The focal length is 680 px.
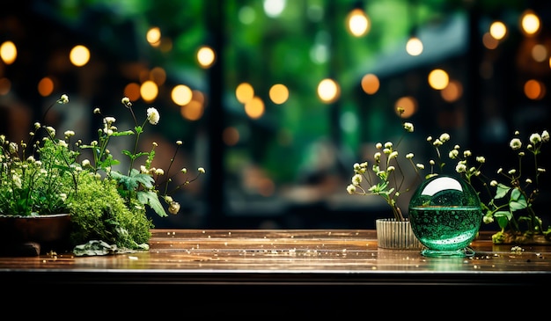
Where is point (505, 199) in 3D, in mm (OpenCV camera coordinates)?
(1302, 219, 3865)

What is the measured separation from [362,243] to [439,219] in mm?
510

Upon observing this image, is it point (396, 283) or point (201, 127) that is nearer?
point (396, 283)

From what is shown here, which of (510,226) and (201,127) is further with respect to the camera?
(201,127)

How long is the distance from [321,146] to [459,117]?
954 mm

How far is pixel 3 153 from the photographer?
248 cm

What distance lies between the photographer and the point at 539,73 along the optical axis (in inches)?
184

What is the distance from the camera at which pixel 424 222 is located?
2119 millimetres

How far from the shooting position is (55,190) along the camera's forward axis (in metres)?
2.28

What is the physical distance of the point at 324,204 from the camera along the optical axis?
183 inches

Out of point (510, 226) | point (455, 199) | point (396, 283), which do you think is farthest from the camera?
point (510, 226)

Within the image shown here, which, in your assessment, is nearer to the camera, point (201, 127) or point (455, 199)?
point (455, 199)

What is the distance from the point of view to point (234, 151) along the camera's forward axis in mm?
4684

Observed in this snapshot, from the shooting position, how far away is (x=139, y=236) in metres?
2.39

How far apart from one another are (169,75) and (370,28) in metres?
1.41

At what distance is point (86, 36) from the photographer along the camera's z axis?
185 inches

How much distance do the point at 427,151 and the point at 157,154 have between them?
185 centimetres

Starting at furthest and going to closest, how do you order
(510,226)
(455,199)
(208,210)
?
(208,210) → (510,226) → (455,199)

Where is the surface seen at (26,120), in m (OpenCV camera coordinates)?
(-1.72, -0.27, 4.72)

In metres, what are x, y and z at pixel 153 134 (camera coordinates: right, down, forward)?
(-0.84, -0.18, 4.70)

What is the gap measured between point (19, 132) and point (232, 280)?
3.40 meters

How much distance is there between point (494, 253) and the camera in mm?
2260

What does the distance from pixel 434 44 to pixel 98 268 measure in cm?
339
